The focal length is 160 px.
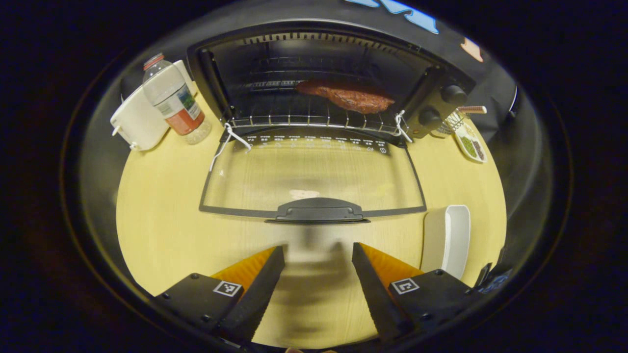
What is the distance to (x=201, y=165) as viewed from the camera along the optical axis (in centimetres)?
21.8

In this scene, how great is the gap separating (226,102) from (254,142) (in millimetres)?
89

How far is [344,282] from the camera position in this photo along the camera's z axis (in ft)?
0.520

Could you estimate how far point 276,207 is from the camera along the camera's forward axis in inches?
7.58

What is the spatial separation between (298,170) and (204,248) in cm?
19.4

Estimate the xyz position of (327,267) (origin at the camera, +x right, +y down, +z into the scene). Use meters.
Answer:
(0.016, 0.125, 0.168)

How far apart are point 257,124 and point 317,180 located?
126mm

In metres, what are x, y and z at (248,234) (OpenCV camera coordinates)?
(-0.088, 0.081, 0.180)

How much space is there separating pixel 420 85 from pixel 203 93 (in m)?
0.280

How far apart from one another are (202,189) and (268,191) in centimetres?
11.5

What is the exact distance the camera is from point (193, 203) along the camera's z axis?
19.0 cm

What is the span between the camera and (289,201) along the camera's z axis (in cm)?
19.7

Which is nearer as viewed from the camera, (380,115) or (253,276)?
(253,276)

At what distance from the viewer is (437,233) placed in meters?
0.148

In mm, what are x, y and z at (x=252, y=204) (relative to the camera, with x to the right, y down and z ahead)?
(-83, 37, 193)

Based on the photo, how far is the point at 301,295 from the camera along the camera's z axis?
14.8cm

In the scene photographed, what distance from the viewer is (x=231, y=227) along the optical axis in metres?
0.182

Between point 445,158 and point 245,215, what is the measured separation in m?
0.391

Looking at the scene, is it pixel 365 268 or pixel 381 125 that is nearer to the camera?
pixel 365 268

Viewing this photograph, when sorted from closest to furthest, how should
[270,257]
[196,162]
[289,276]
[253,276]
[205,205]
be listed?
[253,276] → [270,257] → [289,276] → [205,205] → [196,162]

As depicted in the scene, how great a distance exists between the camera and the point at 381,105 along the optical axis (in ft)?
0.553

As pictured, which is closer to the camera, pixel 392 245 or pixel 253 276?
pixel 253 276

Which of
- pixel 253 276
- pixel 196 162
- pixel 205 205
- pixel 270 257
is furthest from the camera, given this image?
pixel 196 162
